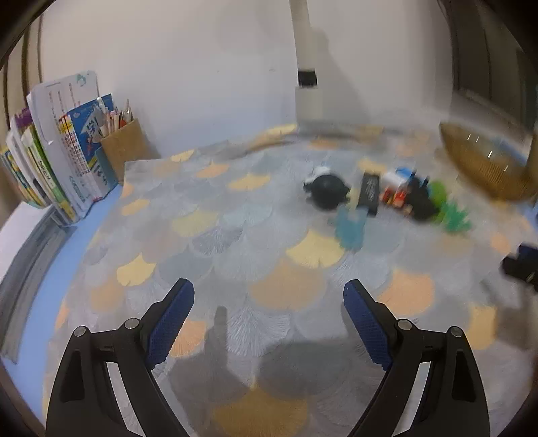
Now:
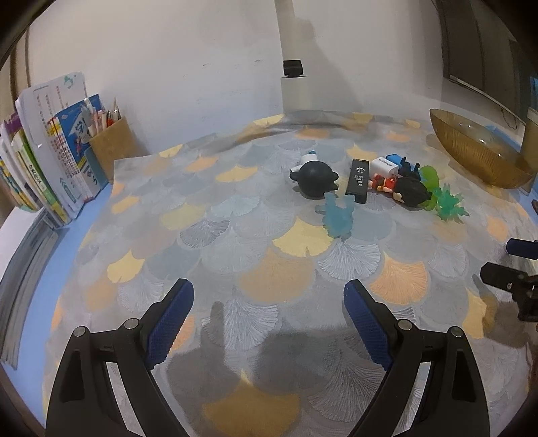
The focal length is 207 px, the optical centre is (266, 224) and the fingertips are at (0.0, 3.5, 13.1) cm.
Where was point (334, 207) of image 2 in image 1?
[346, 220]
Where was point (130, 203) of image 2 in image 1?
[140, 206]
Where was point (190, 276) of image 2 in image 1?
[201, 281]
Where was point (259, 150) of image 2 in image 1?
[271, 159]
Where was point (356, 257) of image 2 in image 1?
[366, 269]
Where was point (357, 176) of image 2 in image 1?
[368, 189]
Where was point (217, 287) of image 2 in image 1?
[229, 295]
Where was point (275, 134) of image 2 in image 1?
[288, 144]
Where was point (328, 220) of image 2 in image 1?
[339, 232]
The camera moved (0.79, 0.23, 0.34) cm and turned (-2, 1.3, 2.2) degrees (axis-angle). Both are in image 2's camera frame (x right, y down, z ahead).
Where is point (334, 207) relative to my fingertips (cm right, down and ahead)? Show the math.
Match in image 1: (346, 220)
Lens distortion: small
With the camera's turn undone = (346, 220) rotated by (2, -1.3, -2.2) degrees = (340, 210)
Disparity in x = 340 − 334 = 6 px, too small to triangulate
Estimated depth ≈ 17.8 cm
Right of the camera ≈ 6.1 cm
Down from the camera ≈ -1.5 cm
Offset = (right, down, depth) − fingertips = (6.1, -1.5, 17.8) − (0.0, 3.5, 13.1) = (6.1, -5.0, 4.7) cm
If I closed now, would that point be between the fingertips? no
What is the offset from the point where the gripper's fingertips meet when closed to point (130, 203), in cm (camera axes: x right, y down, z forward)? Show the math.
Match in image 1: (140, 206)
Lens distortion: too large to triangulate
Estimated depth ≈ 27.3 cm
Right of the camera ≈ -21.5 cm
Down from the camera ≈ -3.2 cm
Offset = (right, down, depth) − fingertips = (-21.5, -3.2, 27.3) − (0.0, 3.5, 13.1) = (-21.5, -6.7, 14.2) cm
If I closed now, would that point be between the fingertips? no
